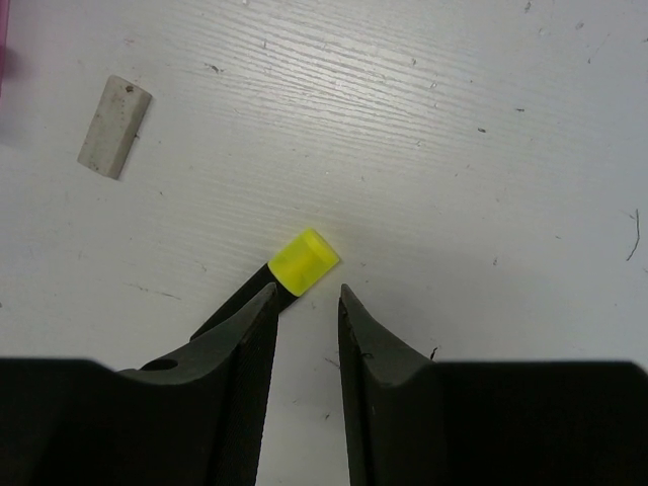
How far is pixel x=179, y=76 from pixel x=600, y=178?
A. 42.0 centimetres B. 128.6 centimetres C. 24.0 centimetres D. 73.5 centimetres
C
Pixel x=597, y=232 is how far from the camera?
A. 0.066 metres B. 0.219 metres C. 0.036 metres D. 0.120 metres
B
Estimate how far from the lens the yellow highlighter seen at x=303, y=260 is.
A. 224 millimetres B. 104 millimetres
A
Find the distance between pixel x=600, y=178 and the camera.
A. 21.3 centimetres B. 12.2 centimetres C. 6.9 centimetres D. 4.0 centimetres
A
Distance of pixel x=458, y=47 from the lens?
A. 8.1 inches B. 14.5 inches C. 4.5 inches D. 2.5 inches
A
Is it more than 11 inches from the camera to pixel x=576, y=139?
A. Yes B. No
B
